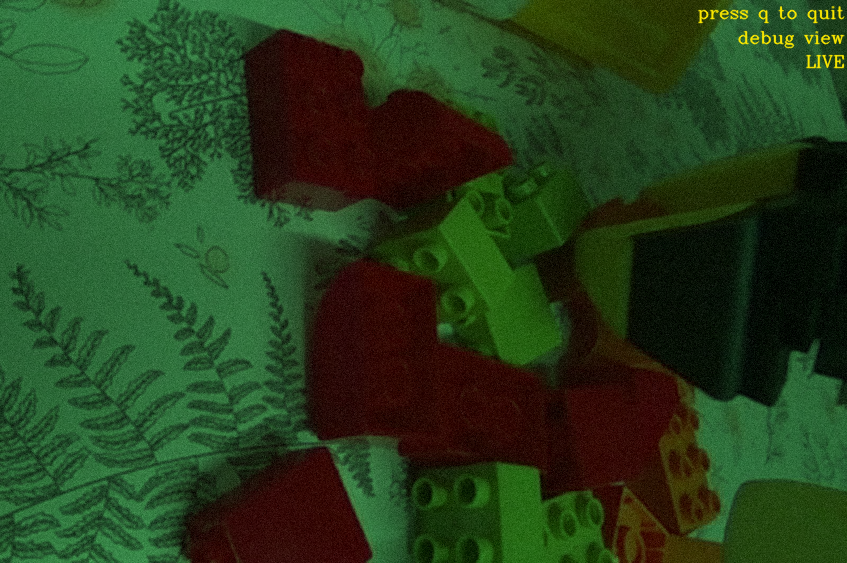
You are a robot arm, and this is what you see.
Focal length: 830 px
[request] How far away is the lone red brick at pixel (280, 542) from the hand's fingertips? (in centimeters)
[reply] 11.0
